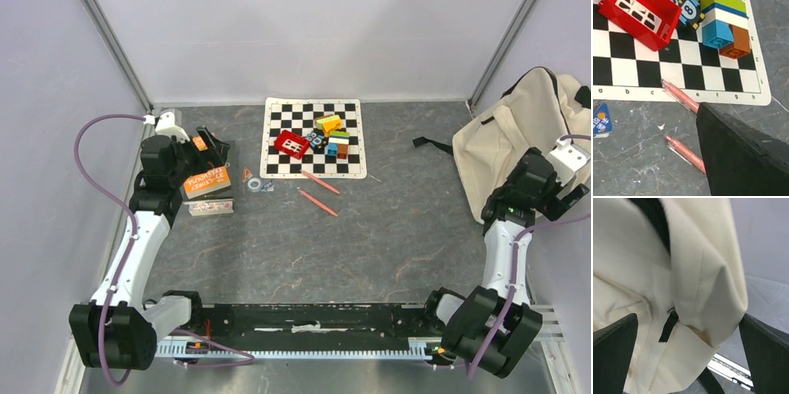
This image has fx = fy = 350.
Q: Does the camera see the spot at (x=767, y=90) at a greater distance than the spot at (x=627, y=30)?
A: yes
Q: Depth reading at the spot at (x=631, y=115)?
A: about 43 centimeters
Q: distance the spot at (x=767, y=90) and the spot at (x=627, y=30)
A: about 26 centimeters
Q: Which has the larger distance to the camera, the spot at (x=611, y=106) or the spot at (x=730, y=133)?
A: the spot at (x=611, y=106)
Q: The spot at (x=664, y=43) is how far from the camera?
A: about 45 centimeters
